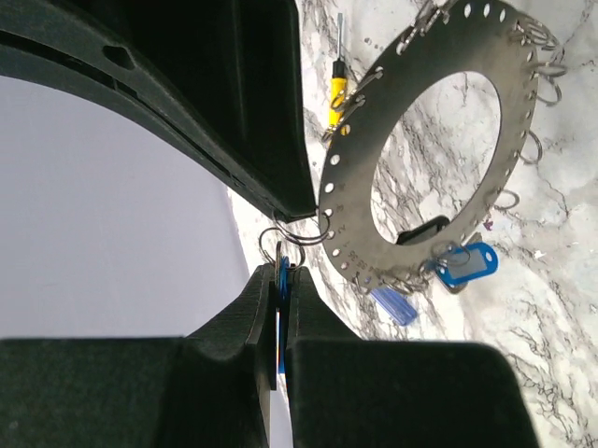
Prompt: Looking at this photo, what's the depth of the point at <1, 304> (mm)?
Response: 515mm

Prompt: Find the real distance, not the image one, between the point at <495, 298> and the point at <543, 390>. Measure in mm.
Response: 86mm

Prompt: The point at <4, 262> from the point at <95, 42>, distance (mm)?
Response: 575mm

